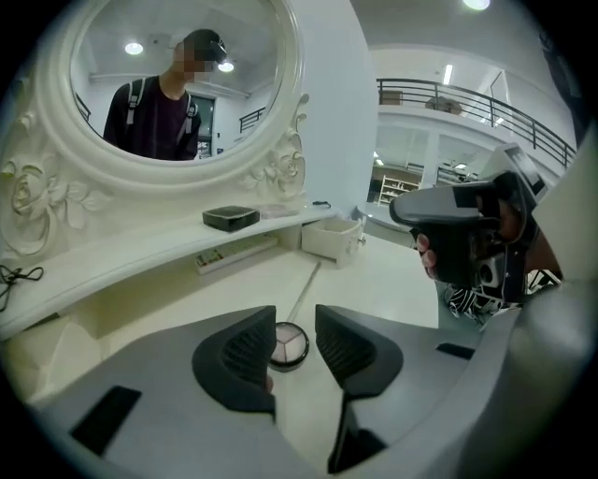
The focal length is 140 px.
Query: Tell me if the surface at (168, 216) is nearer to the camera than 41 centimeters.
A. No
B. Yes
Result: B. Yes
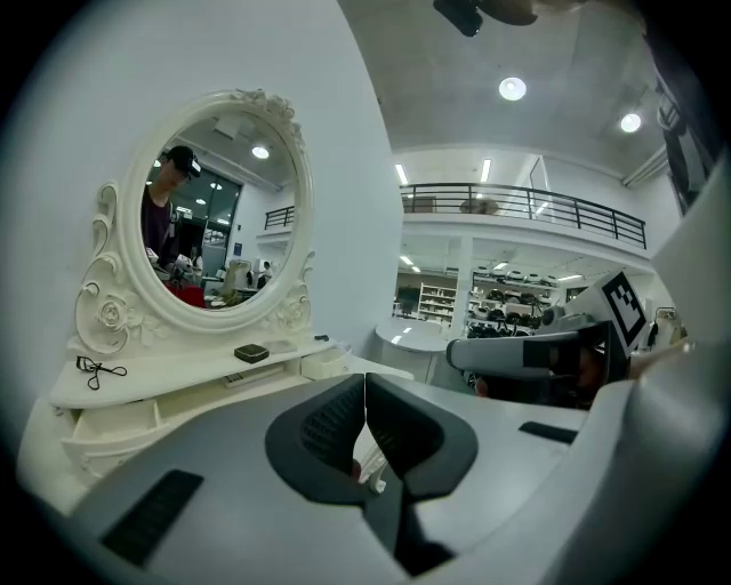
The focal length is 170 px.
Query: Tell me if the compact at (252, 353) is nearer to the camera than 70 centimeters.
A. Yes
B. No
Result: A. Yes
